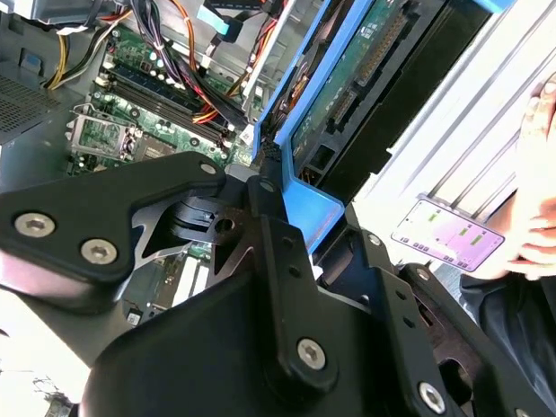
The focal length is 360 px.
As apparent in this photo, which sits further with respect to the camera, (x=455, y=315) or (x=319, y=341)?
(x=455, y=315)

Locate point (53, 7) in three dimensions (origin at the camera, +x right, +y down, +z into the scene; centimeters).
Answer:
(-16.0, -14.3, 24.7)

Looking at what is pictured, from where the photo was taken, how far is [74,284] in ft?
0.198

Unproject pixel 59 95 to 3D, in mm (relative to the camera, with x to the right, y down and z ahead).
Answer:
(-239, -124, 382)

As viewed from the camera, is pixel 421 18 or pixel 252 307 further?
pixel 421 18

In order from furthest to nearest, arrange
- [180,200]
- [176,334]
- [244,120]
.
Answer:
[244,120]
[180,200]
[176,334]

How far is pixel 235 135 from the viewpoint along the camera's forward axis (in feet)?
1.381

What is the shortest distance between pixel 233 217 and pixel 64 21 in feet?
0.834

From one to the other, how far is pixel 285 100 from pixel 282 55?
0.220m

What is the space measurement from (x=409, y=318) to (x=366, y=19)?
0.097 metres

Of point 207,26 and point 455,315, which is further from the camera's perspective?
point 207,26

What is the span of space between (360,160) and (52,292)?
0.098 metres

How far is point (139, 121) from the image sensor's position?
0.414 m

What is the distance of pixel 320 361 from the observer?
63 millimetres

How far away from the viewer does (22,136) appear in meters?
0.306

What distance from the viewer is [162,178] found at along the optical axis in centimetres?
9.4

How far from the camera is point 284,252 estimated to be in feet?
0.280

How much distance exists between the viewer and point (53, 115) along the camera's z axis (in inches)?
13.74

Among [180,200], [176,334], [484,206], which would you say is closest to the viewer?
[176,334]

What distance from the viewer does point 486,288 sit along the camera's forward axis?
600 millimetres

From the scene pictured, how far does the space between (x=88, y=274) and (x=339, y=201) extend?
0.291 ft

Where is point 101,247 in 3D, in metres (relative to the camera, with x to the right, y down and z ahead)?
(-0.033, 0.007, 0.066)

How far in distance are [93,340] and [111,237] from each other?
0.75 inches
